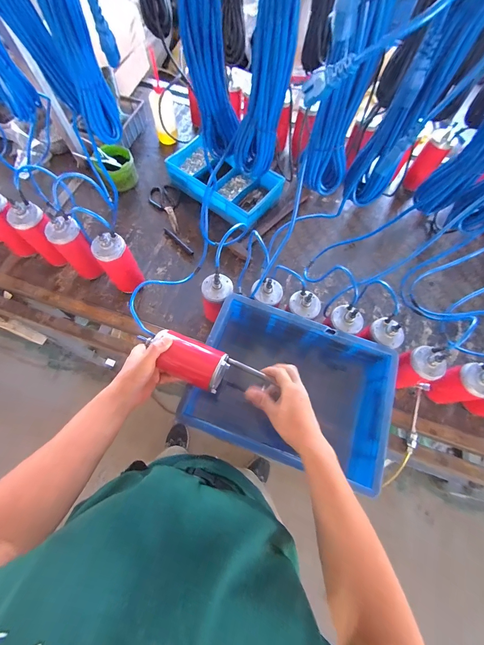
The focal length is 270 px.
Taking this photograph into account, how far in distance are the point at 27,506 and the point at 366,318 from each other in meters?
0.806

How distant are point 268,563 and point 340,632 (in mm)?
142

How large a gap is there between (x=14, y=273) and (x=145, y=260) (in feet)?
1.252

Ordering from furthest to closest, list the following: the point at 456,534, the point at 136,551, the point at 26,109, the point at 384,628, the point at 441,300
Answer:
the point at 456,534 > the point at 441,300 > the point at 26,109 > the point at 384,628 > the point at 136,551

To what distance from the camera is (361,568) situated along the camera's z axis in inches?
12.98

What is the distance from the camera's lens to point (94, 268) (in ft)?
2.457

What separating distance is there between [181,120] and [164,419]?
4.280 ft

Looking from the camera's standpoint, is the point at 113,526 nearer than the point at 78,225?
Yes

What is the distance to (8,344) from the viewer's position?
4.625 ft

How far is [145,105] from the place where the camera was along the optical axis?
0.953 meters

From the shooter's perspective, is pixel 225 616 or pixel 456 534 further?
pixel 456 534

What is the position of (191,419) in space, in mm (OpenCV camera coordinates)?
(-98, 188, 514)

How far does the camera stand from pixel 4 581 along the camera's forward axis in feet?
0.670

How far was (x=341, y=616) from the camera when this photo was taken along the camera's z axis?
324mm

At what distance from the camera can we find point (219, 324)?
0.593m

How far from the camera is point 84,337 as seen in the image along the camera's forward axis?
694 millimetres

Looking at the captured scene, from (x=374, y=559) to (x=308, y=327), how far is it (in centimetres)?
39.7

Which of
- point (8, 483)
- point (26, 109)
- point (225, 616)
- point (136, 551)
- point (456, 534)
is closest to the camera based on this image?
point (225, 616)

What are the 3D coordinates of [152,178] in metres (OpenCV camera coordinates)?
(-0.304, -0.491, 0.907)

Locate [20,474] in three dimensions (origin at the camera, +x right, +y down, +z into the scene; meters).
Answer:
(-0.292, 0.201, 0.352)

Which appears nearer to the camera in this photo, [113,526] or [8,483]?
[113,526]

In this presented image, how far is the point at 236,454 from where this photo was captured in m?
1.228

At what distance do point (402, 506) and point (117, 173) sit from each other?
186.8 centimetres
